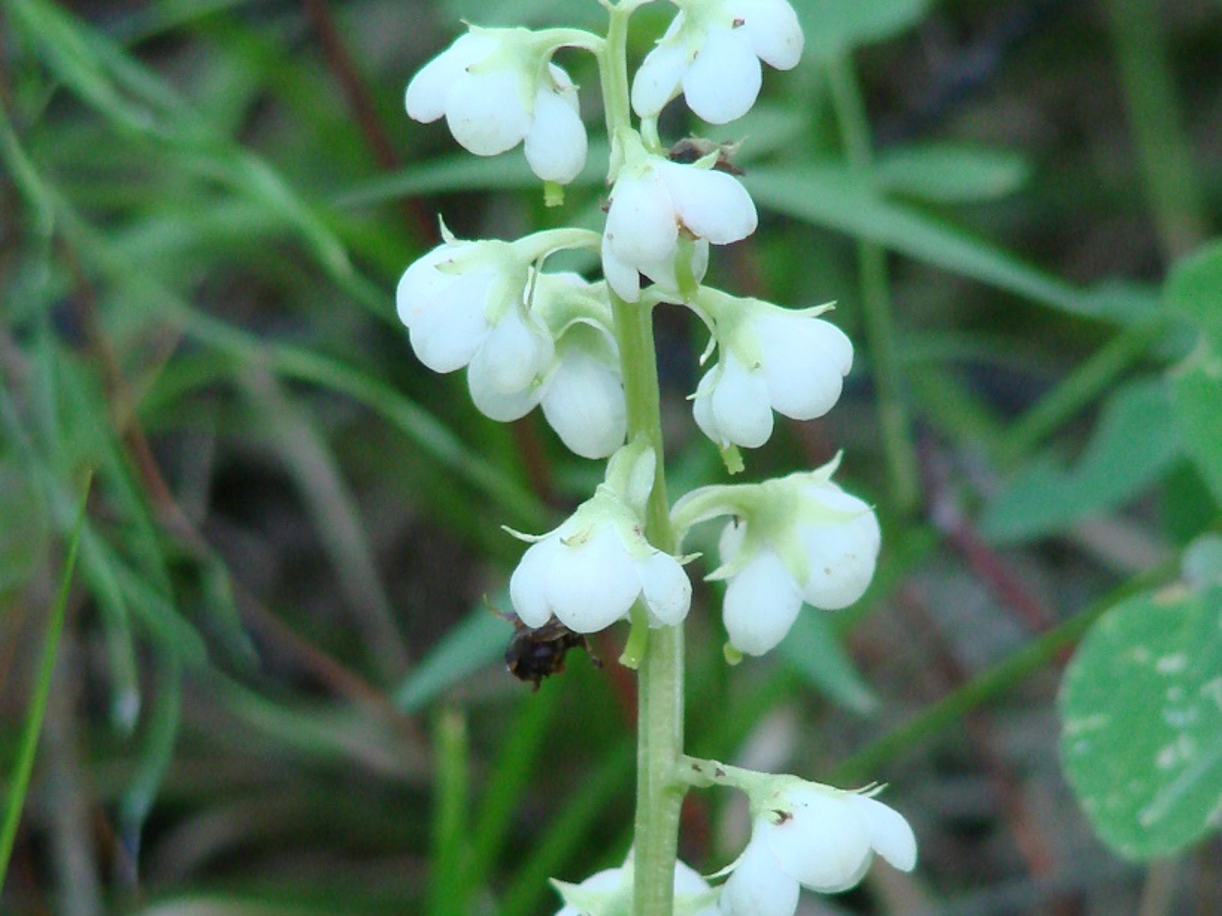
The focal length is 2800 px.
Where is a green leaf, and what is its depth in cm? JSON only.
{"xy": [925, 239], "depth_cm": 21.0}
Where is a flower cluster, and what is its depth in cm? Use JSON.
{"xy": [611, 416], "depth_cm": 15.0}
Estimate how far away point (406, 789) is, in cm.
27.5
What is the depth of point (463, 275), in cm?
14.5
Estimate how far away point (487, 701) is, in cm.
27.2
